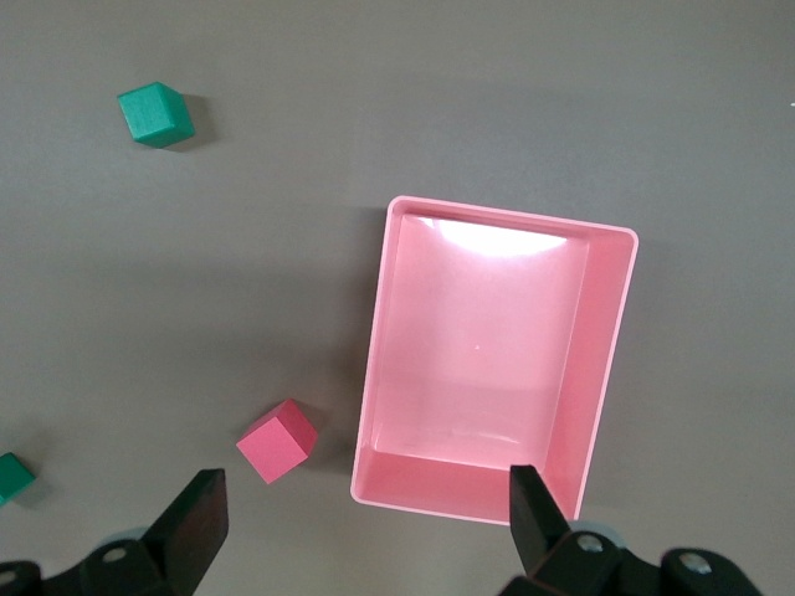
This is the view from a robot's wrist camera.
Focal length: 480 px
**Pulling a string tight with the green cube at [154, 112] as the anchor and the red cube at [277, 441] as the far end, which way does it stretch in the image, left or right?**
right

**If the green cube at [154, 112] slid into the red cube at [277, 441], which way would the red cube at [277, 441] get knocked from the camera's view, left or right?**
right

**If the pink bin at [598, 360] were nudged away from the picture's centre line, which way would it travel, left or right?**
right

